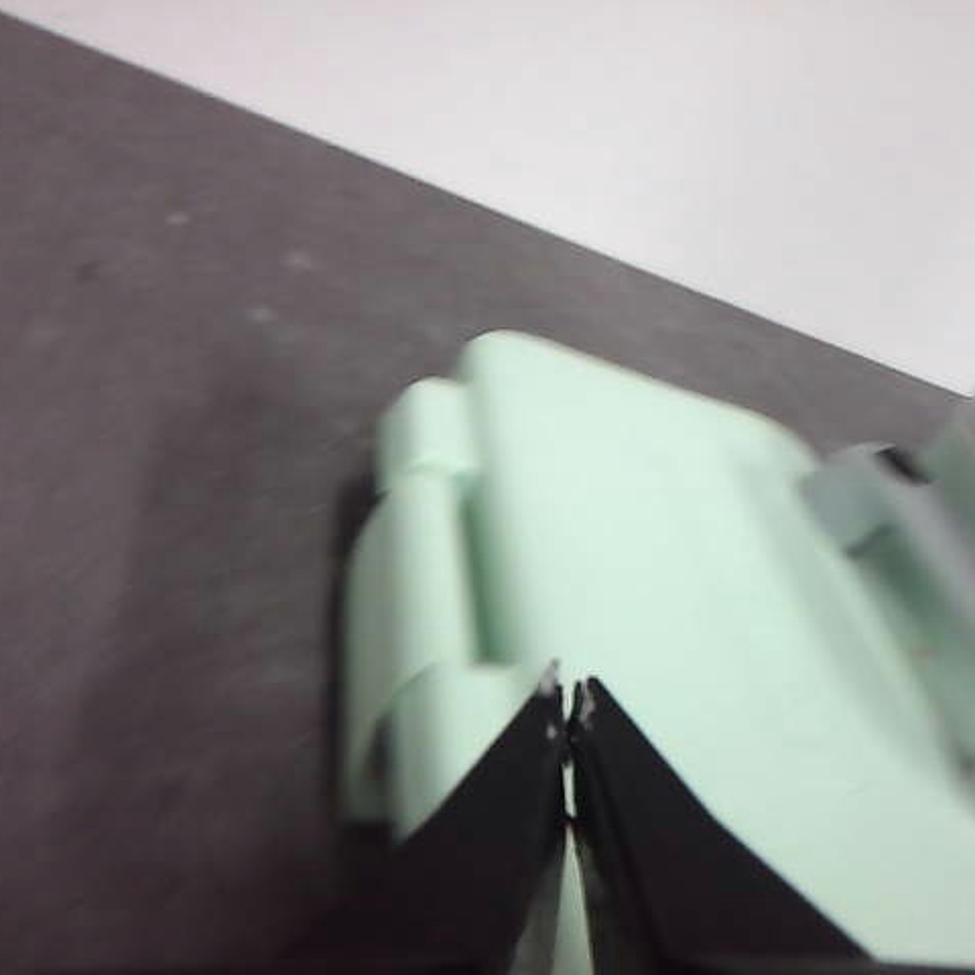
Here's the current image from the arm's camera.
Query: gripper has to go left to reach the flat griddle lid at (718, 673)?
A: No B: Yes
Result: A
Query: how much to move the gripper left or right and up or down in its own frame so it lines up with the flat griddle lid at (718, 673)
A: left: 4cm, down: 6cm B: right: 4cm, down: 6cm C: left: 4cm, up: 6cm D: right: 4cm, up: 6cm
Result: B
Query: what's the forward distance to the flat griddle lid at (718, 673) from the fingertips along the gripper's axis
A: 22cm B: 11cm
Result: B
